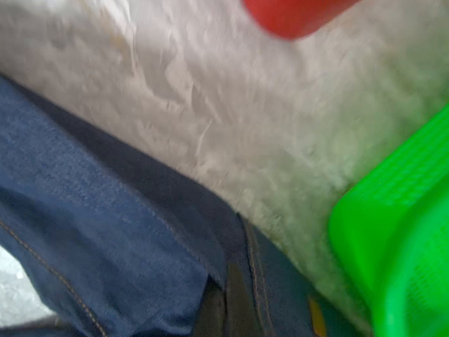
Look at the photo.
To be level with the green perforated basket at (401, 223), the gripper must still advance 0.032 m.
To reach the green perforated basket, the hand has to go right.
